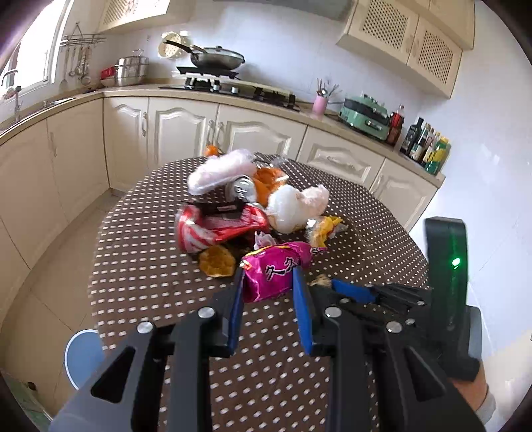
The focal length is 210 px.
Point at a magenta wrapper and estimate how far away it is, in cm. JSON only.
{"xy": [268, 267], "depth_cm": 12.9}
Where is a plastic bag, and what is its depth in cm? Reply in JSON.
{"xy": [218, 170], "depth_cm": 29.6}
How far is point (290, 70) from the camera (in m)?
1.102
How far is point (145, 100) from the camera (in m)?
0.807
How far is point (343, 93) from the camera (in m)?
1.142
